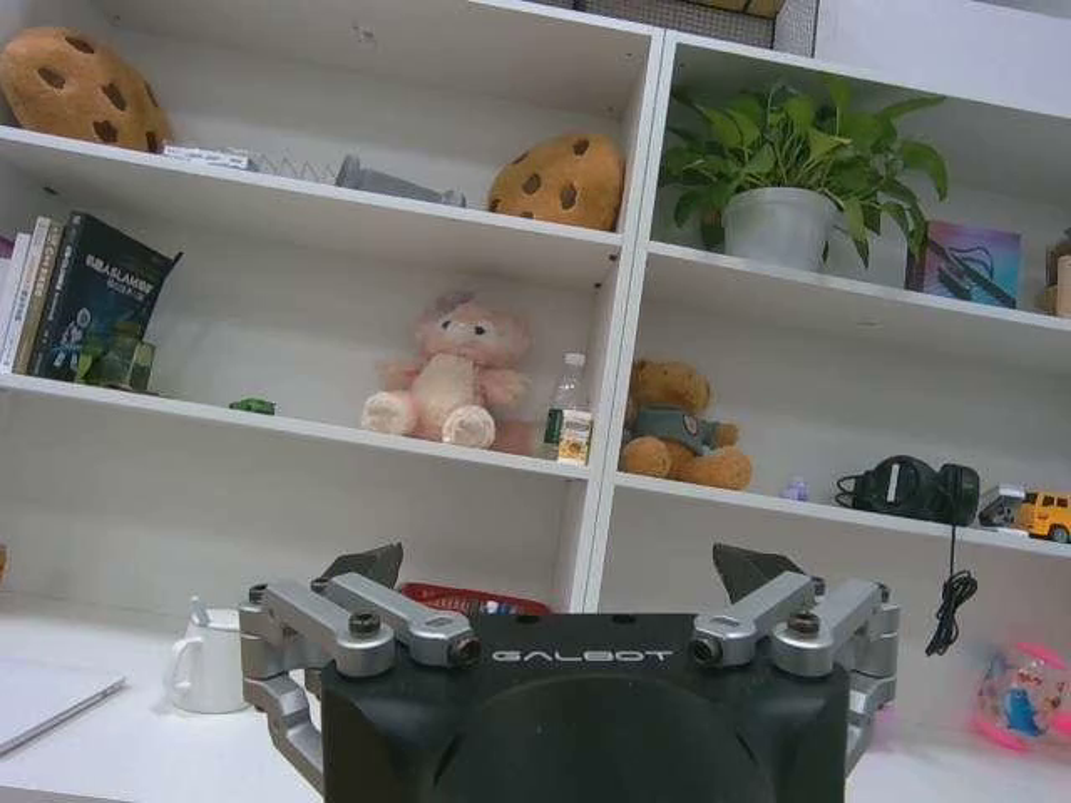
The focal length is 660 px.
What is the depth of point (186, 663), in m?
0.72
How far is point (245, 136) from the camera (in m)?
1.19
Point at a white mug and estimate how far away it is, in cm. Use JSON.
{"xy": [208, 664], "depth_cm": 73.0}
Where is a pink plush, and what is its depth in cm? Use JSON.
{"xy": [449, 382], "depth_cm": 103.4}
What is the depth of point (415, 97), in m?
1.22
